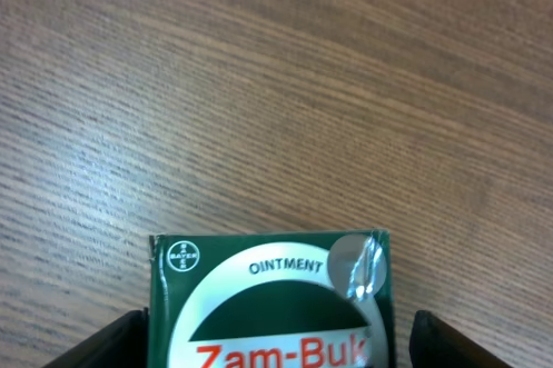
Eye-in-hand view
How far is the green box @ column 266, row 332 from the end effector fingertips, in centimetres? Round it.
1cm

